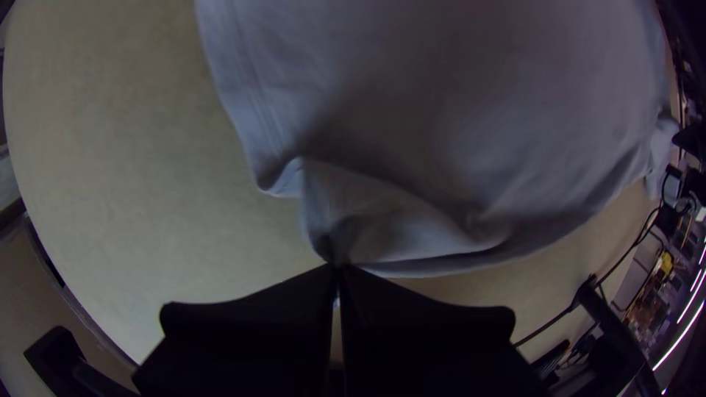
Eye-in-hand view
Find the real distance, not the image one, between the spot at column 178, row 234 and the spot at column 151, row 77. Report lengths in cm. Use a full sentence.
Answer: The 3D distance between the spot at column 178, row 234 and the spot at column 151, row 77 comes to 9.4 cm.
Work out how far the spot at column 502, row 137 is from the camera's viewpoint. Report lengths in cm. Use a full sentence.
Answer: From the lens, the spot at column 502, row 137 is about 11.7 cm away.
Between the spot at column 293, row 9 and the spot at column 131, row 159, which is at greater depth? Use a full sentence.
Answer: When the spot at column 293, row 9 and the spot at column 131, row 159 are compared by camera distance, the farther is the spot at column 131, row 159.
